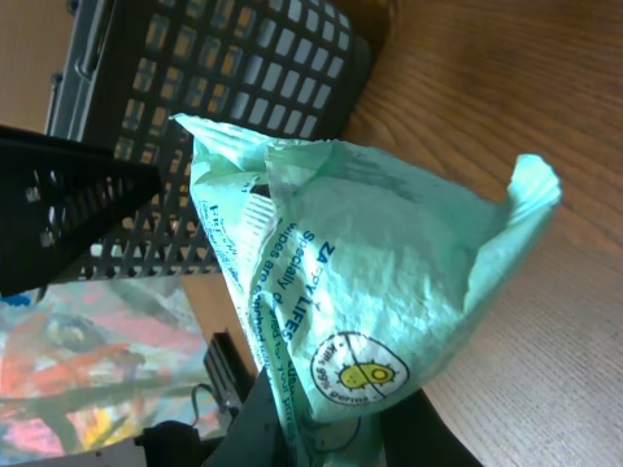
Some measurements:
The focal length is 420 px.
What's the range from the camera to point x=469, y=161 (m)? That's 0.364 m.
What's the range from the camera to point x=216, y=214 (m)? That's 0.087 m.
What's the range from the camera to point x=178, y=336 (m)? That's 1.143 m.
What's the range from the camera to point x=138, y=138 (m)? That's 0.383 m.
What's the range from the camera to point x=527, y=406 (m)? That's 0.299 m.
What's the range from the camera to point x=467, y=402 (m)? That's 0.336 m.
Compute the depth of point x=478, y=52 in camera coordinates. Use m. I'd say 0.370 m.
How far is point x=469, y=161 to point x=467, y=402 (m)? They're about 0.202 m apart.
